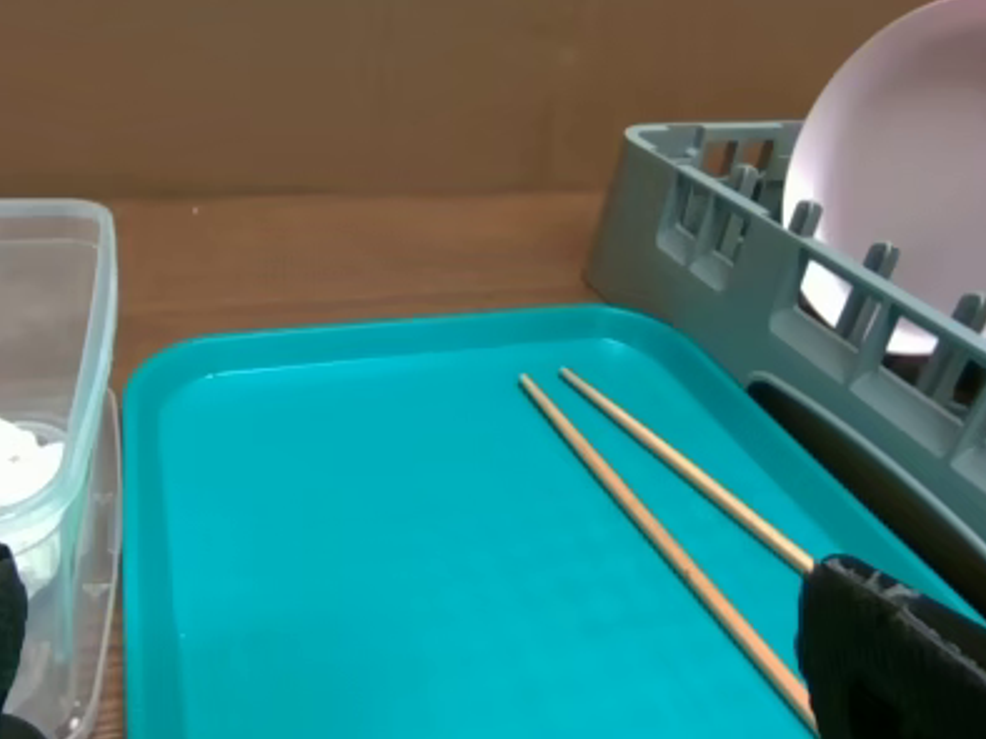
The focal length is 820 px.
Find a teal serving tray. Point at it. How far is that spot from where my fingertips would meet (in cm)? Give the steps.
Where the fingertips would meet: at (407, 588), depth ~ 9.5 cm
Teal serving tray: at (399, 587), depth ~ 30.3 cm
Forward = object depth - fingertip depth = 30.3 - 9.5 = 20.8 cm
Right of the fingertips ~ -0.5 cm
Down from the fingertips ~ 7.3 cm
Distance = sqrt(forward**2 + right**2 + down**2) = sqrt(20.8**2 + (-0.5)**2 + 7.3**2) = 22.0 cm
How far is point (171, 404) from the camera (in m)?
0.382
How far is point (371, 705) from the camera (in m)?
0.261
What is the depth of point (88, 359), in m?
0.226
